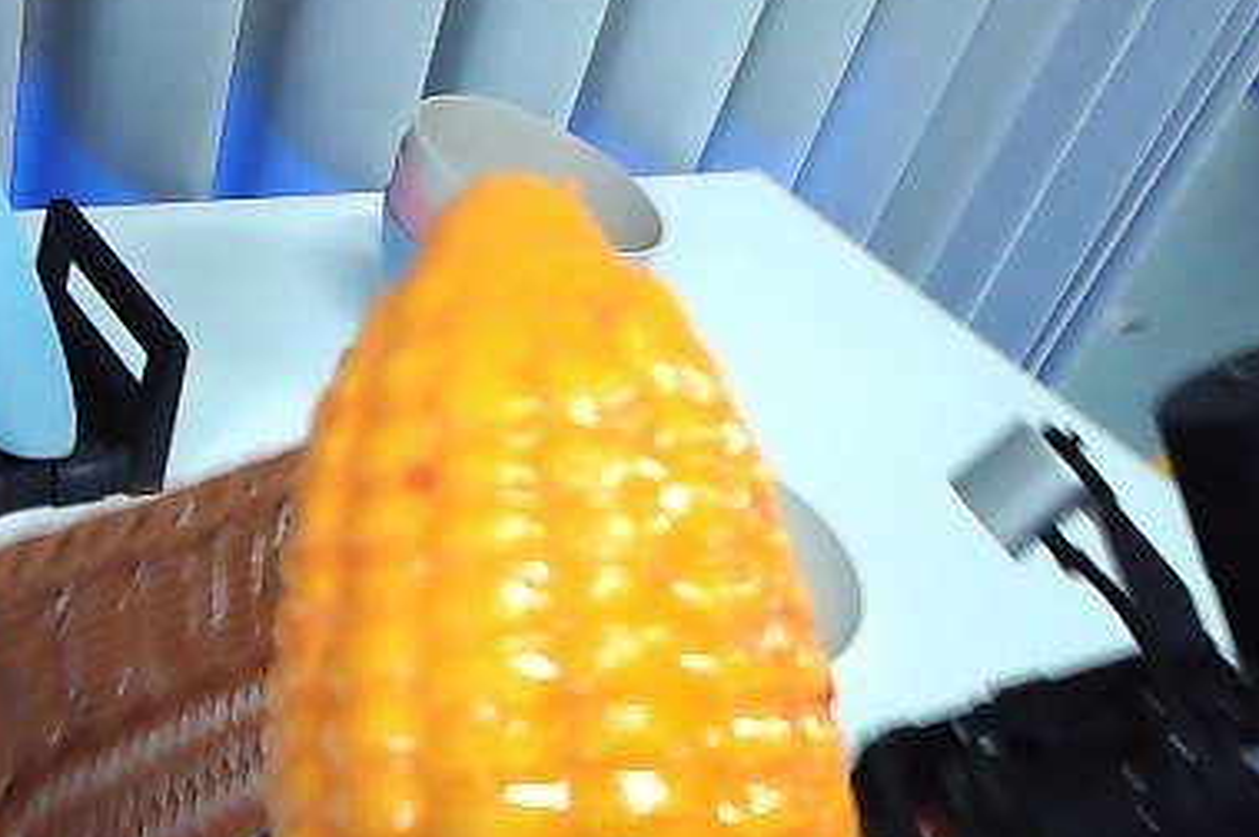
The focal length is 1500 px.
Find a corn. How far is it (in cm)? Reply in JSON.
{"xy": [569, 825], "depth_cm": 9.2}
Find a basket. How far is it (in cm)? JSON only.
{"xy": [64, 732], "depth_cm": 40.3}
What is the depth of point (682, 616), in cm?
9.7
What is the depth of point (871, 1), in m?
1.25
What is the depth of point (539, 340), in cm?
10.2
